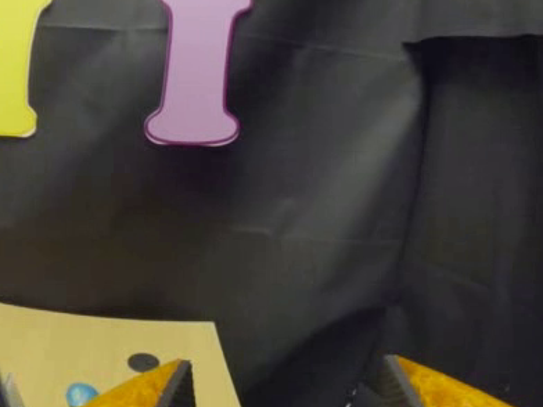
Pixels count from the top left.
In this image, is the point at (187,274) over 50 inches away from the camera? No.
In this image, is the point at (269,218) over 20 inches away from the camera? Yes.
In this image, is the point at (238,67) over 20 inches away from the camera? Yes.
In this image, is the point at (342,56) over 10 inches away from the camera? Yes.
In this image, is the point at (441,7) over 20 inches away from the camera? Yes.
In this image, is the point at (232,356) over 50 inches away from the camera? No.
